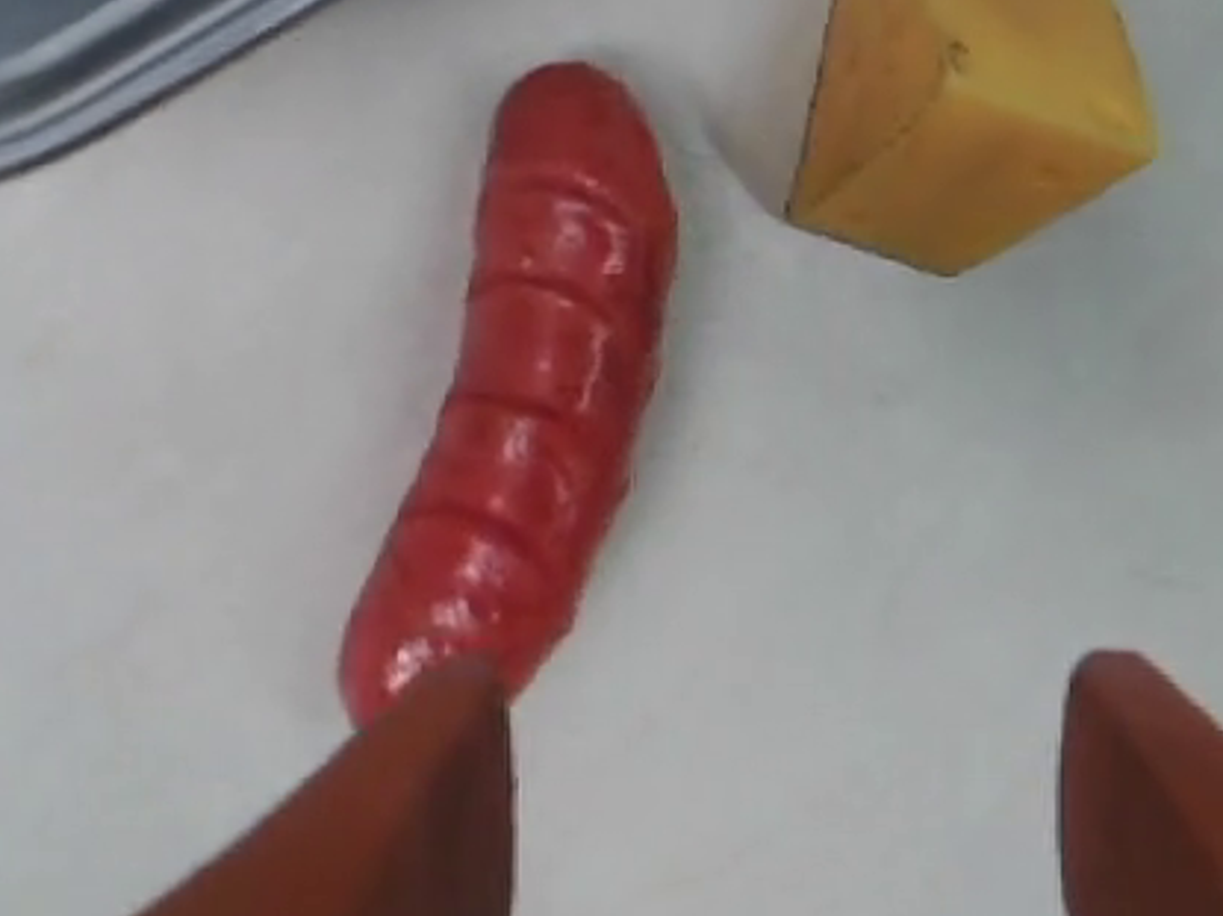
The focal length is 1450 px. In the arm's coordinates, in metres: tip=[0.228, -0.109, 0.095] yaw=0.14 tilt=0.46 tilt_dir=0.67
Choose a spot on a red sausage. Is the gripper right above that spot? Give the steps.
Red sausage: at (531, 387)
Spot straight below the gripper: (559, 561)
Error right in the picture ≈ -0.003 m
Error up in the picture ≈ 0.023 m
Picture right, in the arm's axes = (cos(yaw), sin(yaw)) = (cos(0.14), sin(0.14)) = (0.990, 0.140)
Picture up, in the arm's axes = (-sin(yaw), cos(yaw)) = (-0.140, 0.990)
Move = error right × picture right + error up × picture up = -0.003 × (0.990, 0.140) + 0.023 × (-0.140, 0.990) = (-0.006, 0.022) m
New position = tip + move = (0.228, -0.109) + (-0.006, 0.022) = (0.222, -0.087) m
Distance to move = √((-0.006)² + 0.022²) = 0.023 m
Lined up (within 0.02 m)? 0.023 ≥ 0.02, so no
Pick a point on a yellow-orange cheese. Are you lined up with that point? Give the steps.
Yellow-orange cheese: at (968, 36)
Spot straight below the gripper: (559, 561)
Error right in the picture ≈ 0.054 m
Error up in the picture ≈ 0.067 m
Picture right, in the arm's axes = (cos(yaw), sin(yaw)) = (cos(0.14), sin(0.14)) = (0.990, 0.140)
Picture up, in the arm's axes = (-sin(yaw), cos(yaw)) = (-0.140, 0.990)
Move = error right × picture right + error up × picture up = 0.054 × (0.990, 0.140) + 0.067 × (-0.140, 0.990) = (0.044, 0.074) m
New position = tip + move = (0.228, -0.109) + (0.044, 0.074) = (0.272, -0.035) m
Distance to move = √(0.044² + 0.074²) = 0.086 m
Lined up (within 0.02 m)? 0.086 ≥ 0.02, so no
